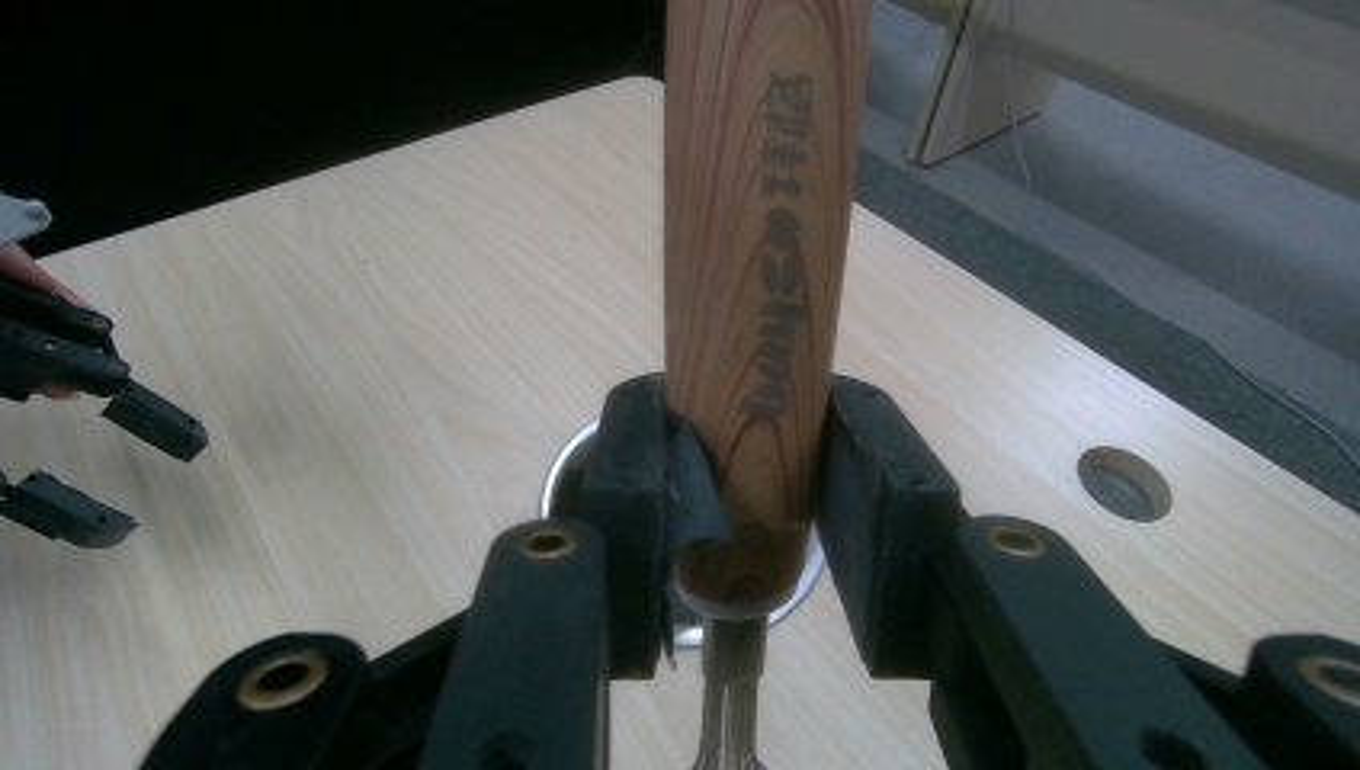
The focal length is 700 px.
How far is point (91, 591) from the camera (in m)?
0.313
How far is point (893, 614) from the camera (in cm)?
7.8
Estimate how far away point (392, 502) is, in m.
0.351
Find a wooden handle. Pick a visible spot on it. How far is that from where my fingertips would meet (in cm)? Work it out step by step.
Where the fingertips would meet: pixel (734, 425), depth ≈ 11.2 cm
Wooden handle: pixel (768, 56), depth ≈ 7.5 cm
Forward = object depth - fingertip depth = 7.5 - 11.2 = -3.7 cm
Right of the fingertips ≈ 0.1 cm
Down from the fingertips ≈ -4.2 cm
Distance = sqrt(forward^2 + right^2 + down^2) = sqrt((-3.7)^2 + 0.1^2 + (-4.2)^2) = 5.6 cm
